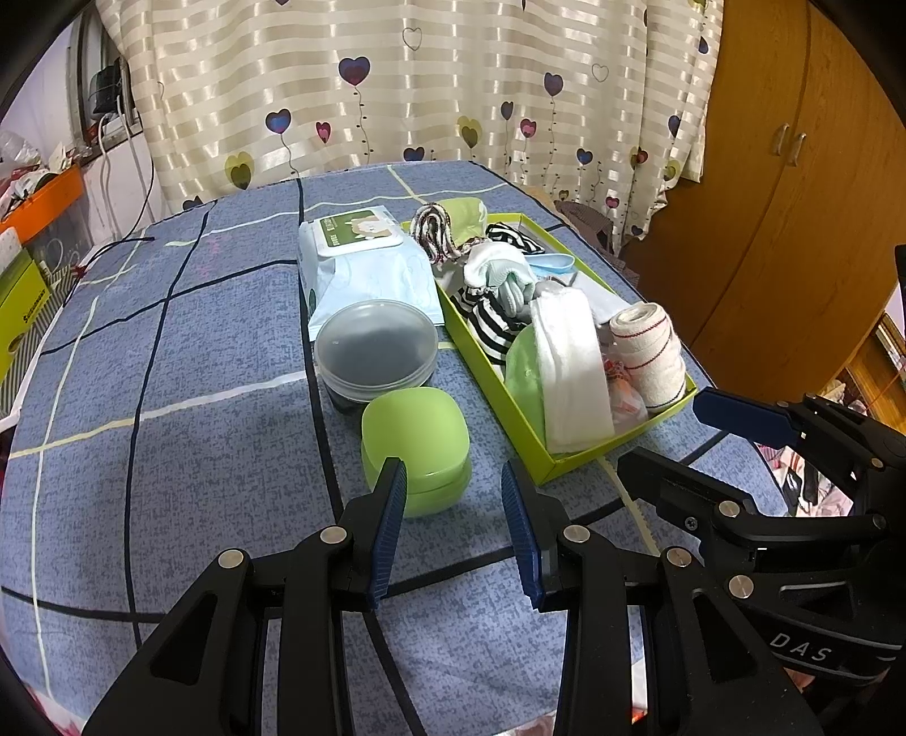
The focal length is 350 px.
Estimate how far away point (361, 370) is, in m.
0.179
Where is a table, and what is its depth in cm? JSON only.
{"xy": [170, 397], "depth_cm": 21.4}
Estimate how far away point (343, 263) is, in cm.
21.8
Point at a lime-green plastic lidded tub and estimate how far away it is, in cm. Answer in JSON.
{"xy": [417, 448], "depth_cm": 15.0}
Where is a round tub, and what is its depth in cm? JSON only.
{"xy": [377, 349], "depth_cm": 19.1}
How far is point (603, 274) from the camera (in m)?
0.354
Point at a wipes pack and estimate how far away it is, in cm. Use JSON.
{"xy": [368, 272], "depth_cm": 22.5}
